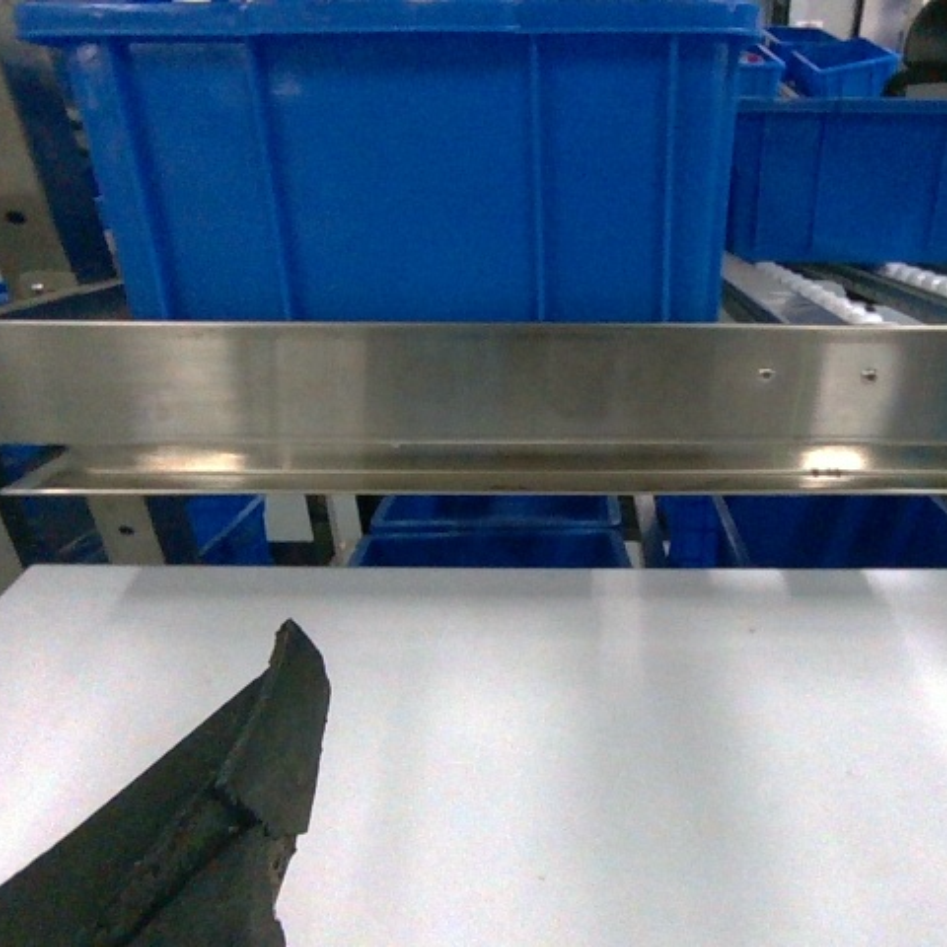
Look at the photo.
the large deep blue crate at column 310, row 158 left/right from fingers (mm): left 146
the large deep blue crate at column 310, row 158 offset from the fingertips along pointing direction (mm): 350
